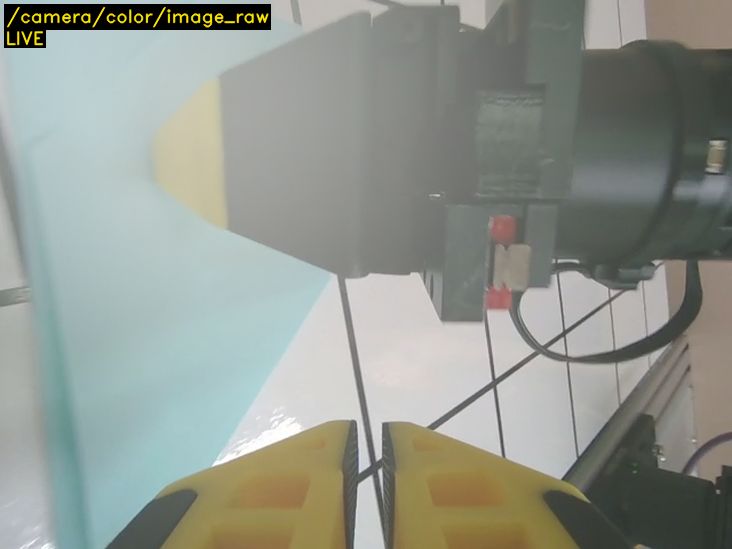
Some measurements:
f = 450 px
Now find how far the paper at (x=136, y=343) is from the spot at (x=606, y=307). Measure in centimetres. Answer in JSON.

{"answer_cm": 38.2}

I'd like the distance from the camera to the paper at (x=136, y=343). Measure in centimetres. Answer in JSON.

{"answer_cm": 12.9}

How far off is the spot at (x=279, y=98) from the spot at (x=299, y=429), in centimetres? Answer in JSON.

{"answer_cm": 11.7}

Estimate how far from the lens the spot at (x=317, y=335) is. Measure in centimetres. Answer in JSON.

{"answer_cm": 17.4}

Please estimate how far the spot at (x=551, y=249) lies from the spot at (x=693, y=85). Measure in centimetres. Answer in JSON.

{"answer_cm": 5.4}

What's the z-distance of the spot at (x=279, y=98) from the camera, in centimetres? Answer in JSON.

{"answer_cm": 10.2}

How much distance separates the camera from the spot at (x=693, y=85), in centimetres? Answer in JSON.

{"answer_cm": 10.1}

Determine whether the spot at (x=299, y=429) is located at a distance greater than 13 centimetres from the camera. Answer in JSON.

{"answer": true}

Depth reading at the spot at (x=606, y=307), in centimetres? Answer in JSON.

{"answer_cm": 39.2}

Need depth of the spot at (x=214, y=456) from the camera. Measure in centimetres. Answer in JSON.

{"answer_cm": 14.4}

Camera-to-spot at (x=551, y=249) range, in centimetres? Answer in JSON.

{"answer_cm": 8.9}

